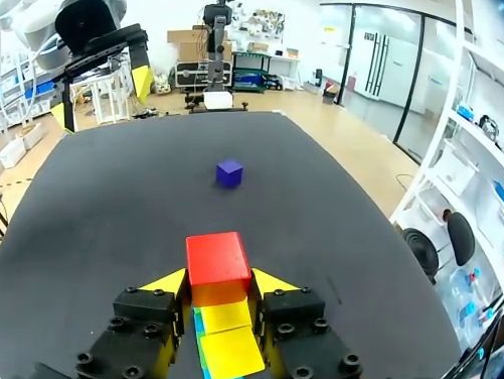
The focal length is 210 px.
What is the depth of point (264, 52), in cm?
358.5
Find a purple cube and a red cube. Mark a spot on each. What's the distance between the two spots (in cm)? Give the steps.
Purple cube: pixel (227, 170), depth ≈ 32.2 cm
Red cube: pixel (216, 259), depth ≈ 9.9 cm
Offset across the image ≈ 6.7 cm
Depth offset = 32.2 − 9.9 = 22.3 cm
Total distance = √(offset across the image² + depth offset²) = √(6.7² + 22.3²) = 23.3 cm
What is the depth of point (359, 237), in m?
0.270
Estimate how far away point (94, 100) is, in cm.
214.0
